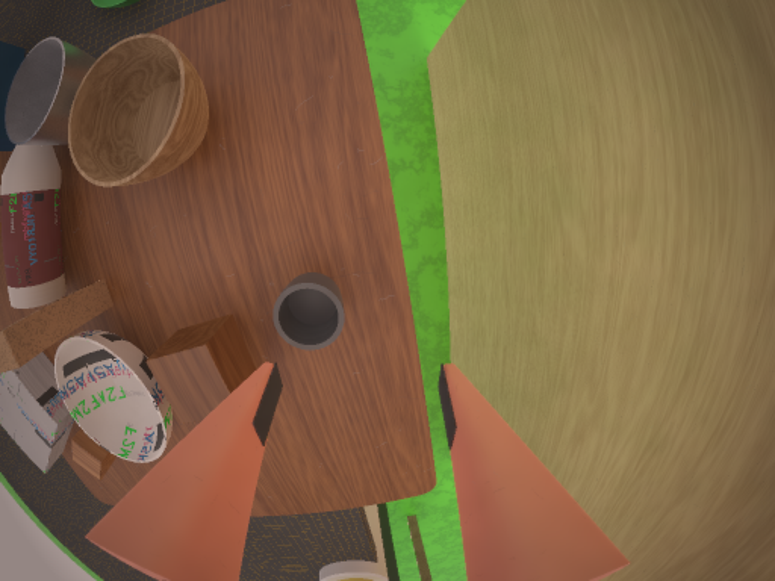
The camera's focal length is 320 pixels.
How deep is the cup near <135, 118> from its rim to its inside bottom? 2.0 in
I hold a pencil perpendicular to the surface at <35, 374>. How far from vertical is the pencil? 90°
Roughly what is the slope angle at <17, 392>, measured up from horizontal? 1°
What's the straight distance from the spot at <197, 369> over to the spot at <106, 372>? 5.2 in
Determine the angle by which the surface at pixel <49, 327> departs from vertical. 0°
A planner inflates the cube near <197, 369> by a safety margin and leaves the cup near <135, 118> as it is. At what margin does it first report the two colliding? 3.5 in
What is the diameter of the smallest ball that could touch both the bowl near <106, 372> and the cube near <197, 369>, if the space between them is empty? 0.5 in
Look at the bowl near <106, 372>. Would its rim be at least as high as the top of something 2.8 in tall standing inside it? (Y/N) N
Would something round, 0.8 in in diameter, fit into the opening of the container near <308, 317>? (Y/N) Y
